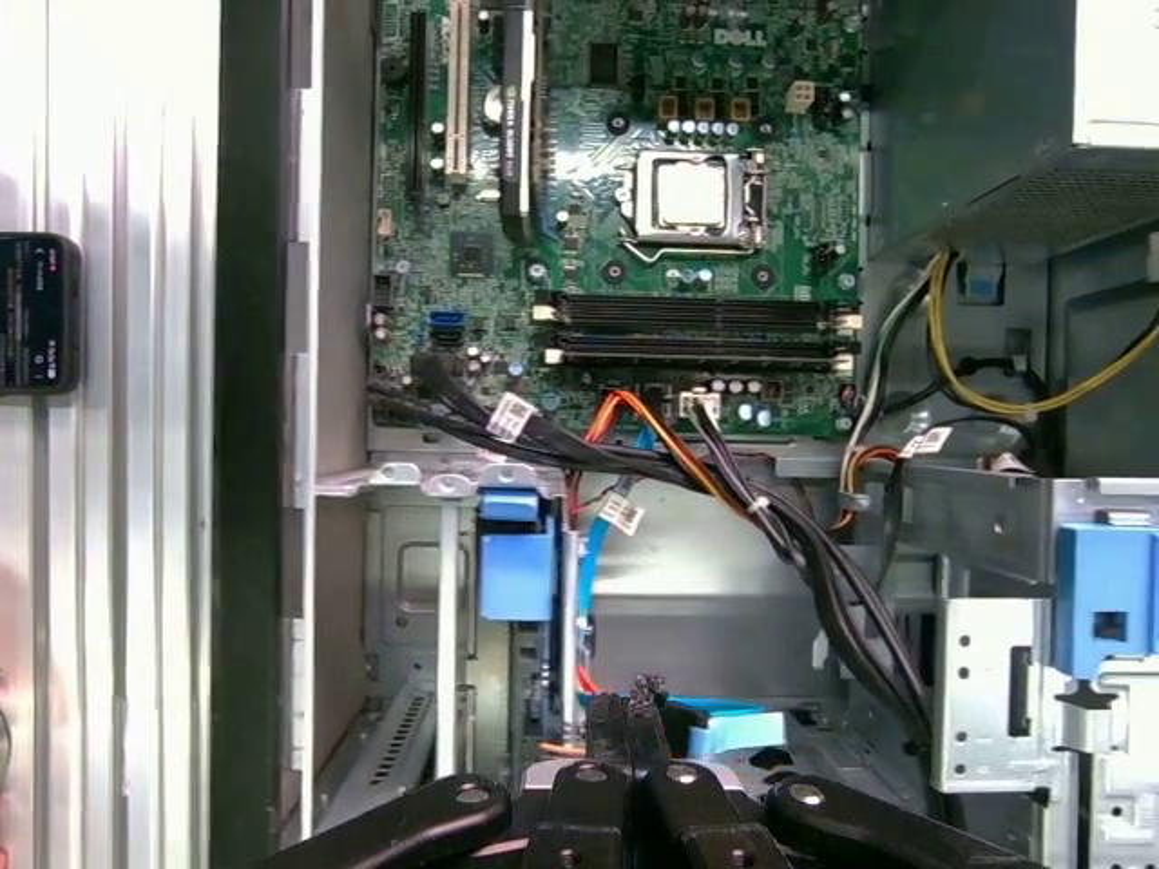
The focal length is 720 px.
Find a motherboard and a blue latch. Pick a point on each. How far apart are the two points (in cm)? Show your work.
Motherboard: at (618, 181), depth ~ 36.0 cm
Blue latch: at (1109, 565), depth ~ 21.3 cm
Offset across the image ~ 21.9 cm
Depth offset = 36.0 - 21.3 = 14.7 cm
Total distance = sqrt(offset across the image**2 + depth offset**2) = sqrt(21.9**2 + 14.7**2) = 26.4 cm
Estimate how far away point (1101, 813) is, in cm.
22.7
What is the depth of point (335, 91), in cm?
29.7
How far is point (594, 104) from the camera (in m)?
0.360
